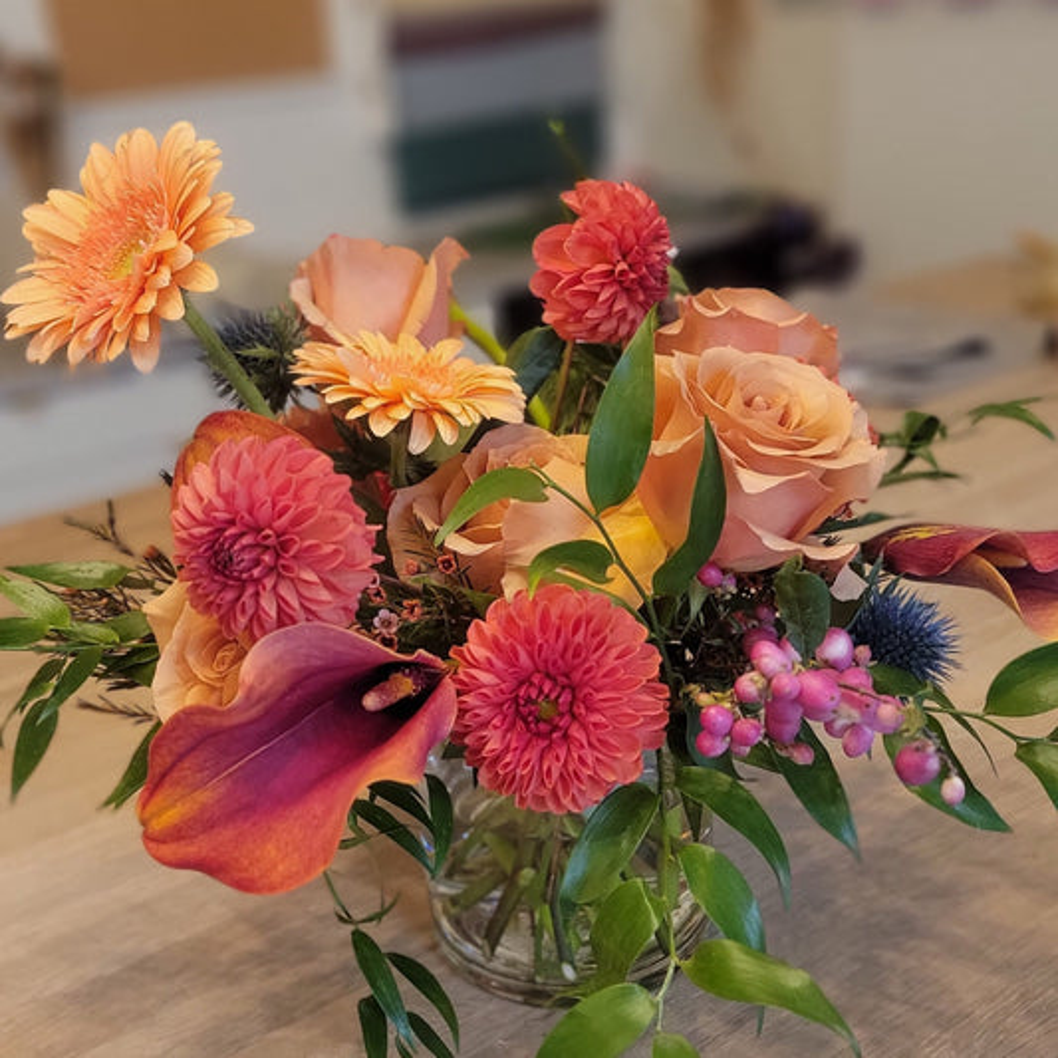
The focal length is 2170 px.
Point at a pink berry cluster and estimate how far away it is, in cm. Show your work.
Position in the image: (814, 701)
Endpoints: (699, 693), (961, 781)
Size in pixels = √((961 - 699)² + (781 - 693)²) = 276 px
Real size ≈ 9.9 cm
Depth = focal length · real size / size in pixels = 2170 · 9.9 / 276 = 77.8 cm
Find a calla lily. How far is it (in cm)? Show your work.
Position in the image: (290, 755)
Endpoints: (151, 854), (429, 656)
Size in pixels = √((429 - 151)² + (854 - 656)²) = 341 px
Real size ≈ 11.9 cm
Depth = focal length · real size / size in pixels = 2170 · 11.9 / 341 = 75.7 cm
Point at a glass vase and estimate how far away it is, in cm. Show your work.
Position in the image: (525, 898)
Endpoints: (447, 856), (665, 967)
Size in pixels = √((665 - 447)² + (967 - 856)²) = 245 px
Real size ≈ 10.4 cm
Depth = focal length · real size / size in pixels = 2170 · 10.4 / 245 = 92.1 cm
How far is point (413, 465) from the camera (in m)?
0.87
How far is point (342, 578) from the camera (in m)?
0.77
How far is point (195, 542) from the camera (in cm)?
75.8
